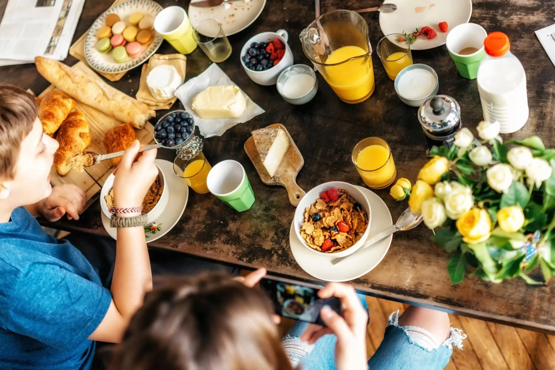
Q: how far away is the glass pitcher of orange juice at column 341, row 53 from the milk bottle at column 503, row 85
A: around 0.43 m
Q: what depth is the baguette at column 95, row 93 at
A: around 1.77 m
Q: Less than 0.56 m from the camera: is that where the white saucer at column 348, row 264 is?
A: nope
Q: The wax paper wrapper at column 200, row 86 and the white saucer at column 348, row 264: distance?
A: around 0.67 m
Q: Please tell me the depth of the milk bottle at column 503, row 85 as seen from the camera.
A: around 1.27 m
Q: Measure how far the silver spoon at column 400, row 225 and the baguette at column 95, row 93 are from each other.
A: around 0.95 m
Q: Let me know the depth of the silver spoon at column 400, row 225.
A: around 1.33 m
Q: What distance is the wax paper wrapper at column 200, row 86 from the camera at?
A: around 1.72 m
